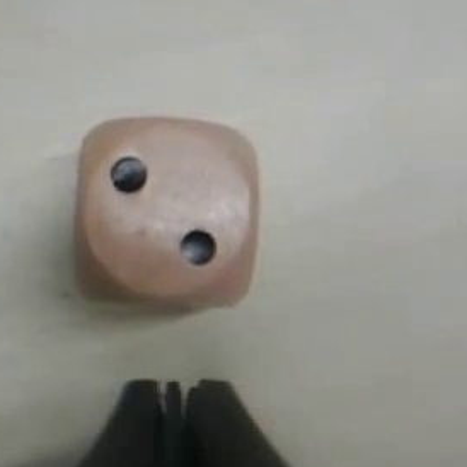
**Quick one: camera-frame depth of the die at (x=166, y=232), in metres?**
0.132 m.

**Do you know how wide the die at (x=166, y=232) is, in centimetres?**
2.9 cm.

